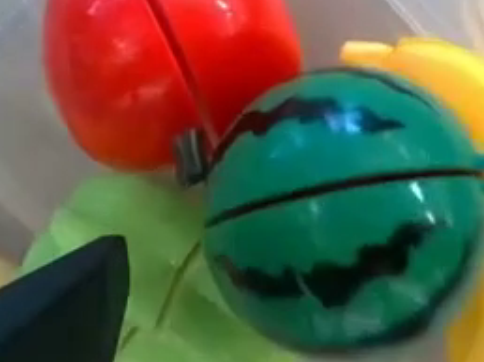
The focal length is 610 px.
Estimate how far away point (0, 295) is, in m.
0.08
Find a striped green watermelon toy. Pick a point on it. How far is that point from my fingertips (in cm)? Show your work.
Where the fingertips would meet: pixel (342, 259), depth ≈ 10.9 cm
Striped green watermelon toy: pixel (349, 179), depth ≈ 10.9 cm
Forward = object depth − fingertip depth = 10.9 − 10.9 = 0.0 cm
Right of the fingertips ≈ 0.1 cm
Down from the fingertips ≈ -1.4 cm
Total distance = √(forward² + right² + down²) = √(0.0² + 0.1² + (-1.4)²) = 1.4 cm
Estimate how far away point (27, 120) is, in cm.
18.4
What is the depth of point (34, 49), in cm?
18.2
